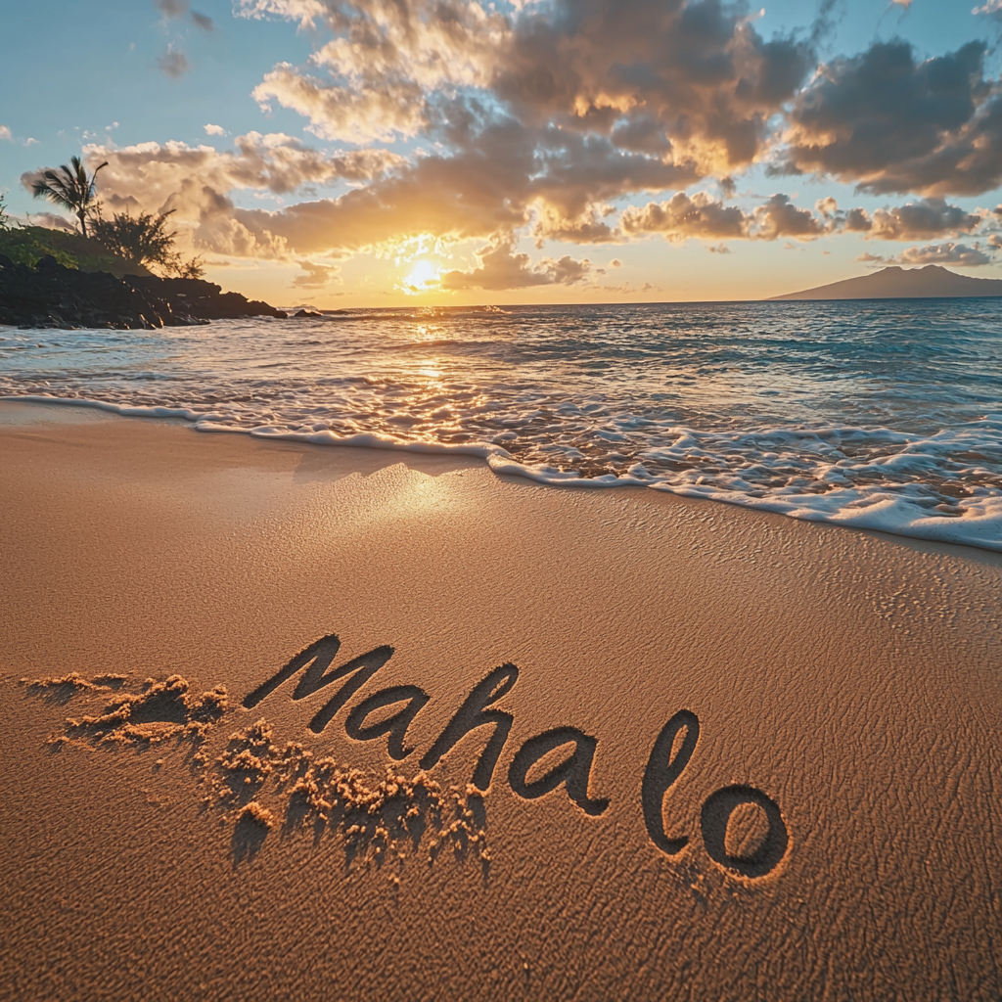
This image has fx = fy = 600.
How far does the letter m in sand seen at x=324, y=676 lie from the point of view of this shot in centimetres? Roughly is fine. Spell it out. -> eighty-five centimetres
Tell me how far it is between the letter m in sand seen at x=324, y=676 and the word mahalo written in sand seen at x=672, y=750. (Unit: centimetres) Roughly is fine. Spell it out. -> forty-eight centimetres
